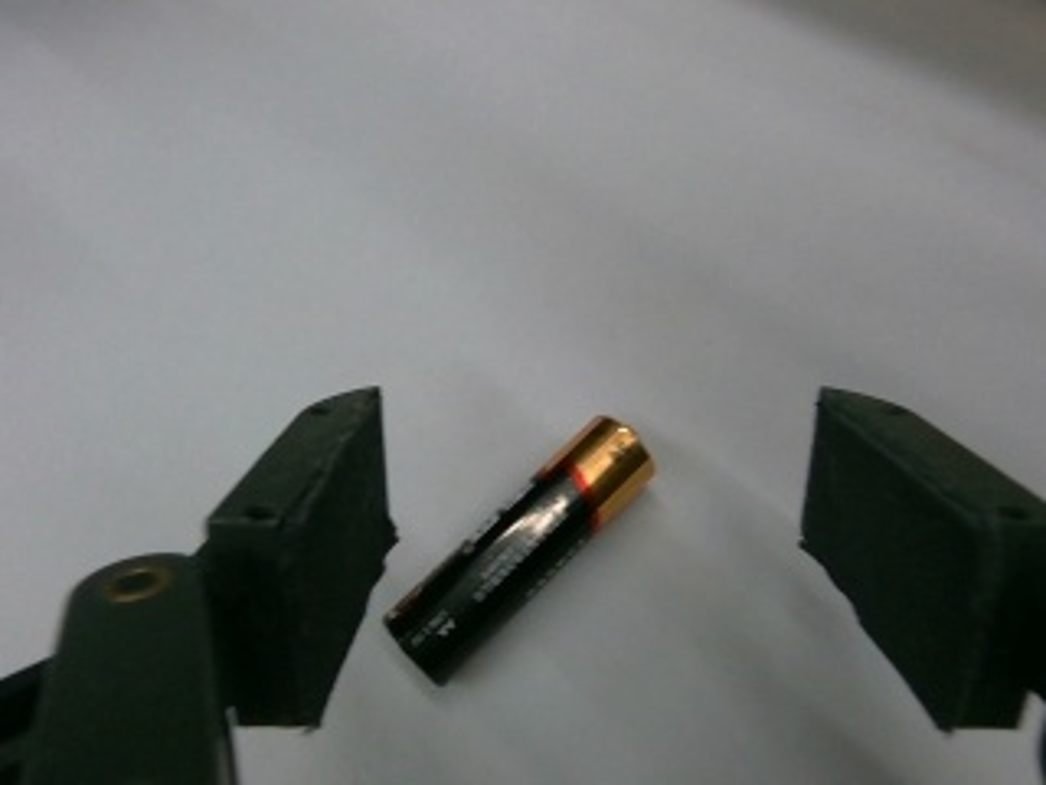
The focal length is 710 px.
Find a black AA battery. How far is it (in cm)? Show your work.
Position in the image: (524, 547)
Edge pixels: (407, 656), (635, 436)
Span in pixels = √((635 − 407)² + (656 − 436)²) = 317 px
Real span ≈ 4.9 cm
Depth = focal length × real span / span in pixels = 710 × 4.9 / 317 = 11.0 cm
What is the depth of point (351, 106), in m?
0.183
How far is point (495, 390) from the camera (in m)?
0.138
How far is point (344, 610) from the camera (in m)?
0.077
